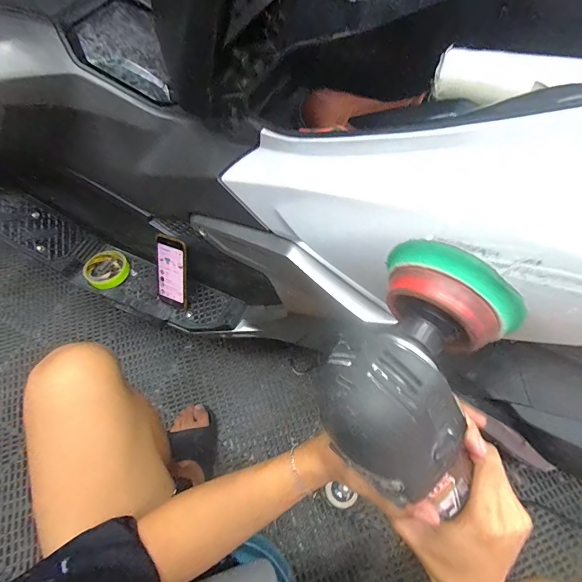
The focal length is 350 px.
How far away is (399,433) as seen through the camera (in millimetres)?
181

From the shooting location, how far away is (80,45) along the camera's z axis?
450mm

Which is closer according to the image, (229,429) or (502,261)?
(502,261)

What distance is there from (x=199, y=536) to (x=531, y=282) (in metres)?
0.364

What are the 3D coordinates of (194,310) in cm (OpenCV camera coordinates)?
(-18.1, 3.6, 65.8)

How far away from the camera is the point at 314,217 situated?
378mm

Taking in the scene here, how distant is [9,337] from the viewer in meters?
0.917

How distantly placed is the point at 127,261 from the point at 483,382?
25.84 inches

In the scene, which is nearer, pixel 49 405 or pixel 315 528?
pixel 49 405

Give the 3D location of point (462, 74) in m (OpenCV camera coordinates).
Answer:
(0.183, -0.231, 0.373)

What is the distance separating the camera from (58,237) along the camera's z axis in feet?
2.241

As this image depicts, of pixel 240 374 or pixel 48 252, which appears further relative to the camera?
pixel 240 374

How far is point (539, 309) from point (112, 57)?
1.831 feet

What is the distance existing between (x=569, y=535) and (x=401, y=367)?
2.875 feet

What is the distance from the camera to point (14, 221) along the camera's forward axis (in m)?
0.636

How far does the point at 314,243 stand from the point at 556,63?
29.0cm

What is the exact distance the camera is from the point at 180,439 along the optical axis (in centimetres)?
75.2

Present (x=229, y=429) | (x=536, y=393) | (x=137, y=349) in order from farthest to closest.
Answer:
(x=137, y=349)
(x=229, y=429)
(x=536, y=393)

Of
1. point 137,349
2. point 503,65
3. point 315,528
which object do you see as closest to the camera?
point 503,65

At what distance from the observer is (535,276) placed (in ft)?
0.765

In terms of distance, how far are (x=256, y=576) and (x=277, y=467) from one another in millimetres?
217

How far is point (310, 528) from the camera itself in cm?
73.0

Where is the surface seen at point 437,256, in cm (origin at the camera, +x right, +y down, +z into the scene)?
(8.4, -2.0, 20.0)
